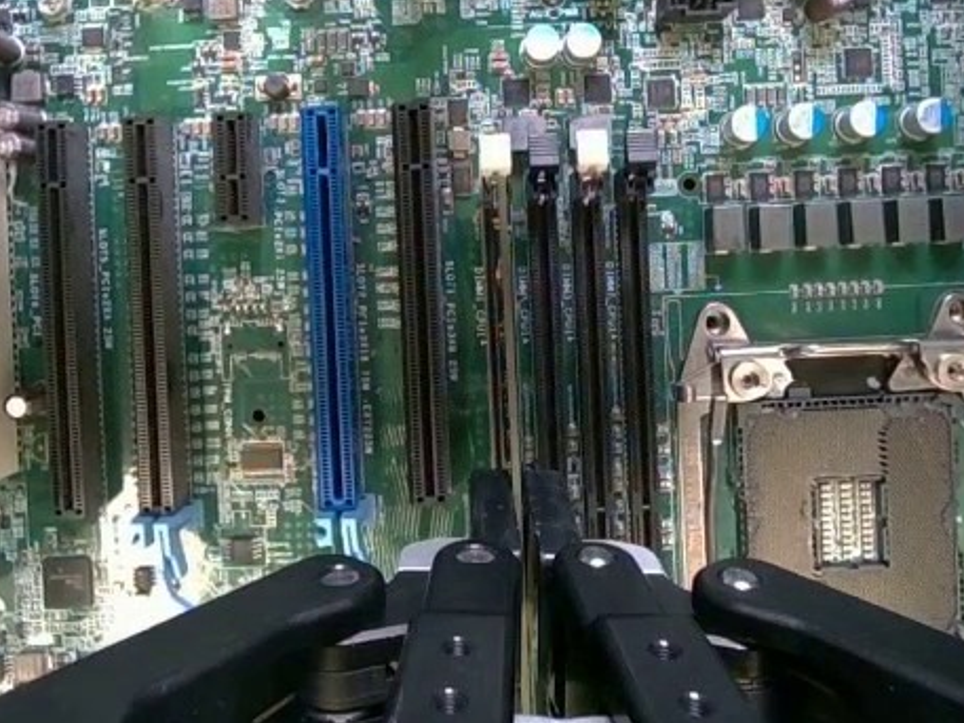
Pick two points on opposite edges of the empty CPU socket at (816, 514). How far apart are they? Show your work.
True size ≈ 4.9 cm
Opposite edges: (742, 516), (953, 513)
Size in pixels = √((953 − 742)² + (516 − 513)²) = 211 px
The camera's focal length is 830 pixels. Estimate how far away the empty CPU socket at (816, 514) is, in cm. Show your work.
Depth = focal length × true size ÷ size in pixels = 830 × 4.9 ÷ 211 = 19.3 cm
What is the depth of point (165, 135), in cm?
19.3
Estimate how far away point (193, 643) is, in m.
0.088
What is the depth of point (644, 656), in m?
0.086
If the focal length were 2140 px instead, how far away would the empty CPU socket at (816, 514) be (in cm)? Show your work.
Depth = focal length × true size ÷ size in pixels = 2140 × 4.9 ÷ 211 = 49.7 cm
